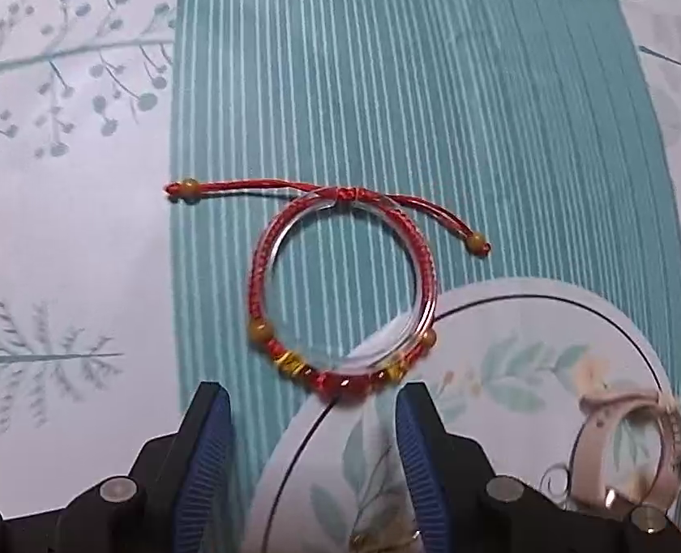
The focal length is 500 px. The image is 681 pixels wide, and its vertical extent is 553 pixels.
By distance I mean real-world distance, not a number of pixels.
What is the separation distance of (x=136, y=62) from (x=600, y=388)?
21.4 centimetres

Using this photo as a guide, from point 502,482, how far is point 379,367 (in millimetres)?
74

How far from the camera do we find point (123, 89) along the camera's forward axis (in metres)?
0.145

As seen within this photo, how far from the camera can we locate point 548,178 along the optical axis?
0.608 feet

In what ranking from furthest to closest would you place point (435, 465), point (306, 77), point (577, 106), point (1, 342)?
1. point (577, 106)
2. point (306, 77)
3. point (1, 342)
4. point (435, 465)

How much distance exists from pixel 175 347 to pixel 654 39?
29.5 centimetres

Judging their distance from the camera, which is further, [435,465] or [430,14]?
[430,14]

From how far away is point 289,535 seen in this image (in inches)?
5.63

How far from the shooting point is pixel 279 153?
6.17 inches

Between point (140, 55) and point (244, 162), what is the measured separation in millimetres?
54

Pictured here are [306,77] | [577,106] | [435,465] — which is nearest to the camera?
[435,465]

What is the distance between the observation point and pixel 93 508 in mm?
71

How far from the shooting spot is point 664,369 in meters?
0.194

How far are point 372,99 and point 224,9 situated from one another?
64 mm

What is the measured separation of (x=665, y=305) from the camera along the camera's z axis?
0.650 feet

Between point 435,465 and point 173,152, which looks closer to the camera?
point 435,465

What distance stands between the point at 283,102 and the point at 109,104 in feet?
0.191

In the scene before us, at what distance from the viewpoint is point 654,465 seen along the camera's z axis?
7.41 inches

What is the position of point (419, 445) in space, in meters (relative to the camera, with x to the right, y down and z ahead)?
(0.016, 0.034, 0.096)

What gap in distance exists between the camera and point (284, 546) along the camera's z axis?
14.2cm

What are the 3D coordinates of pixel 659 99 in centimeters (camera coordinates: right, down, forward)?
(17.4, -9.3, 21.7)

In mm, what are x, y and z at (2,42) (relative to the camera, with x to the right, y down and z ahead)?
(-120, -84, 134)

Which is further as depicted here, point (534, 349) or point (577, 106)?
point (577, 106)
